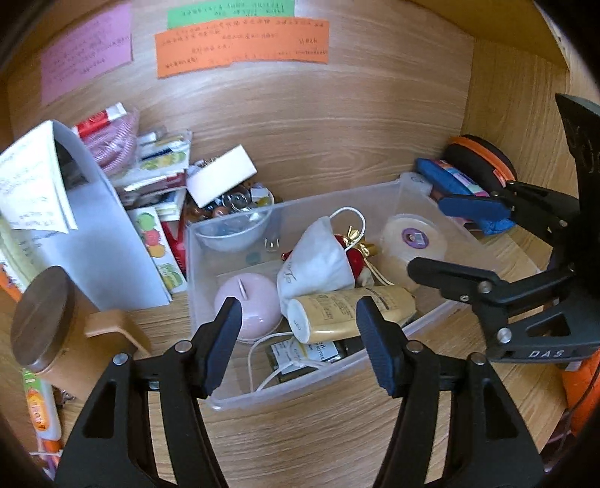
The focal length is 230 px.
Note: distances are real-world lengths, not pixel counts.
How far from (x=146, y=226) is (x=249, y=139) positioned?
6.59 inches

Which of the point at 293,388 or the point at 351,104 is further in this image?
the point at 351,104

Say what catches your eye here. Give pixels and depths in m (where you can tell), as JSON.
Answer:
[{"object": "pink note", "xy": [86, 71]}, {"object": "wide orange note", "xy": [244, 45]}, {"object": "light wooden desk", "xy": [319, 442]}, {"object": "green note", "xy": [230, 11]}, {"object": "white pouch", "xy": [319, 262], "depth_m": 0.160}, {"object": "side panel", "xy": [517, 98]}]

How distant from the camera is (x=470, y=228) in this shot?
0.302m

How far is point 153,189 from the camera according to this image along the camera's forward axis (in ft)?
0.541

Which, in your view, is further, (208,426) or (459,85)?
(459,85)

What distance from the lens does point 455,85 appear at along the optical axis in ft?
0.922

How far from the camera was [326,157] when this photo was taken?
0.321 meters

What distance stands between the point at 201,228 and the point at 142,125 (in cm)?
15.8

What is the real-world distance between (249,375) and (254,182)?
0.218m

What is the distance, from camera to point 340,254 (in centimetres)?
17.1

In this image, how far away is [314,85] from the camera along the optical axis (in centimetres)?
24.5

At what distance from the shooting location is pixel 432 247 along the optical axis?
191mm

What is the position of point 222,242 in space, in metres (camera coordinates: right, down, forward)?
(-0.080, -0.002, 0.227)

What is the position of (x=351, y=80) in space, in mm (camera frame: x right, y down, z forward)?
(70, -222, 251)

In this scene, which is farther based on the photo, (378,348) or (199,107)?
(199,107)

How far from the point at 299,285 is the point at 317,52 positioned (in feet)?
0.894

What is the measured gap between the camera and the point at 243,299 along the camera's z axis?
7.04 inches
